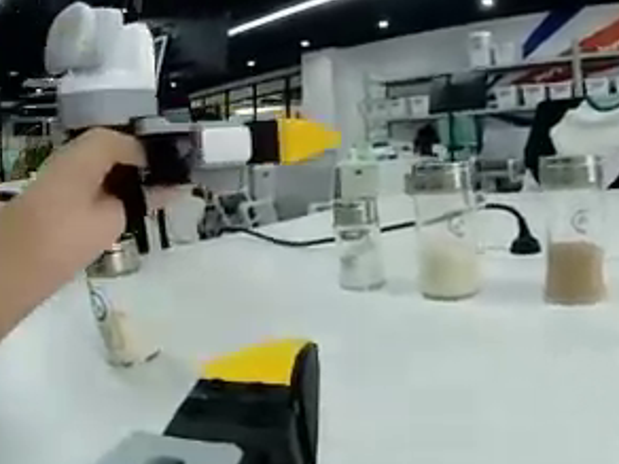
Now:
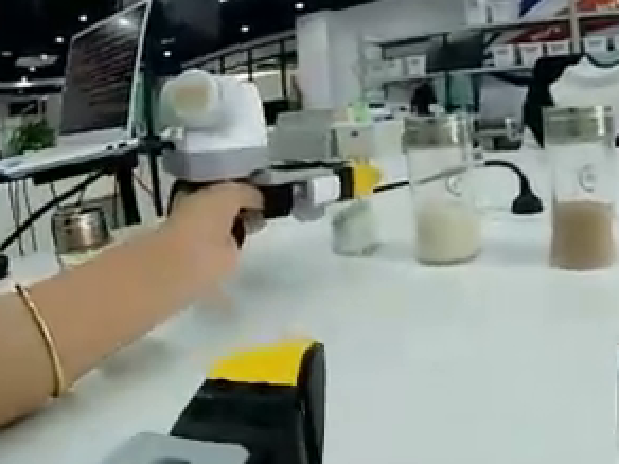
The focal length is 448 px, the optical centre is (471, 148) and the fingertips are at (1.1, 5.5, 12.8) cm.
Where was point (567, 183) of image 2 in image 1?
[561, 225]
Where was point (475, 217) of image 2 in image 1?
[477, 256]
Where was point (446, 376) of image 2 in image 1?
[448, 395]
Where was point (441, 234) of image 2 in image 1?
[444, 271]
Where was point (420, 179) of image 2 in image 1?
[425, 220]
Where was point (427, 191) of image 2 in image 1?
[431, 232]
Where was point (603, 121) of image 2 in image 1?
[593, 170]
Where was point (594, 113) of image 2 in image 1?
[585, 162]
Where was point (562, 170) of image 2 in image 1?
[557, 214]
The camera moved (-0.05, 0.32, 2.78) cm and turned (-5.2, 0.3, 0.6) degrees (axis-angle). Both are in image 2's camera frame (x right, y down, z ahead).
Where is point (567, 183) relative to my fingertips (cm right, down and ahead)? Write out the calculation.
In image 1: (561, 225)
Lens distortion: small
Corrected for the turn = (561, 225) rotated by (5.2, -0.3, -0.6) degrees = (558, 183)
Parallax in x = 558 − 567 = -9 px, too small to triangulate
Depth ≈ 32.7 cm
Right of the camera = (x − centre x) × depth / focal length = (567 − 471) × 32.7 / 448 = 7.0 cm
Down from the camera = (y − centre y) × depth / focal length = (183 − 148) × 32.7 / 448 = 2.6 cm
Offset = (right, down, depth) − fingertips = (7.0, 2.6, 32.7) − (1.1, 5.5, 12.8) = (5.9, -2.9, 19.9) cm
Would the fingertips close on that exact spot? no
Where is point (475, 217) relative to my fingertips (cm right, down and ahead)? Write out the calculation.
In image 1: (477, 256)
Lens distortion: small
Corrected for the turn = (477, 256) rotated by (5.2, -0.3, -0.6) degrees = (475, 214)
Parallax in y = 214 − 217 = -3 px, too small to triangulate
Depth ≈ 37.2 cm
Right of the camera = (x − centre x) × depth / focal length = (475 − 471) × 37.2 / 448 = 0.3 cm
Down from the camera = (y − centre y) × depth / focal length = (217 − 148) × 37.2 / 448 = 5.7 cm
Offset = (right, down, depth) − fingertips = (0.3, 5.7, 37.2) − (1.1, 5.5, 12.8) = (-0.8, 0.2, 24.4) cm
Would the fingertips close on that exact spot? no
